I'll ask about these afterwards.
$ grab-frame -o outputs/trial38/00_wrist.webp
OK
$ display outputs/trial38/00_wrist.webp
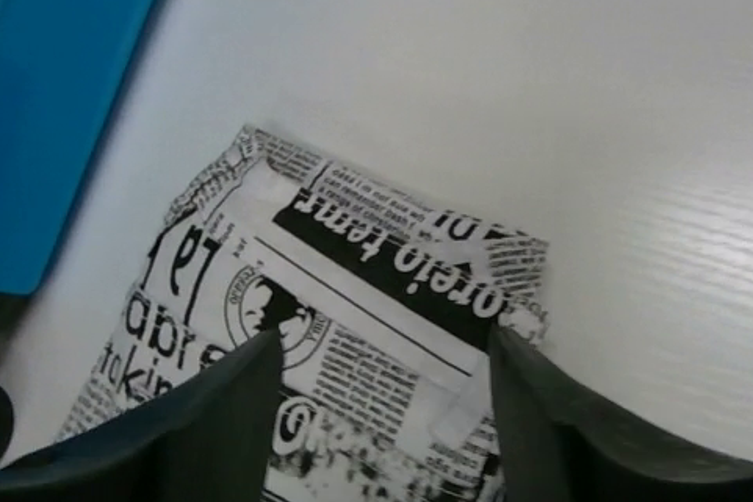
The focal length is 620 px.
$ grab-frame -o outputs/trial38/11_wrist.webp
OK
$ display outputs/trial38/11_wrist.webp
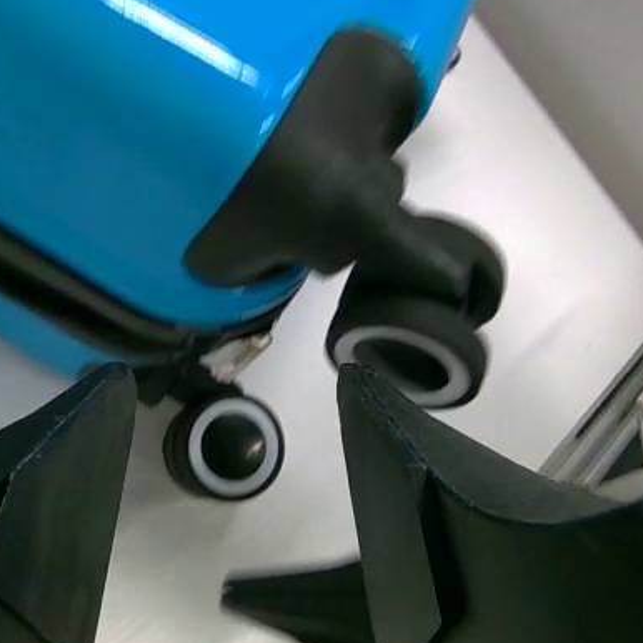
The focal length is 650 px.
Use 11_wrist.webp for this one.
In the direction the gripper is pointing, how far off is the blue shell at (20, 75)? 7.5 centimeters
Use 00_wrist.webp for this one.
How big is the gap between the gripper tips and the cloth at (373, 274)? 8.9 centimeters
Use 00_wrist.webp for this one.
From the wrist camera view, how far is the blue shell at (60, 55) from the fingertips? 25.8 centimeters
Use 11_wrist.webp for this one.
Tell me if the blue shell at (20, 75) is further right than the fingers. Nope
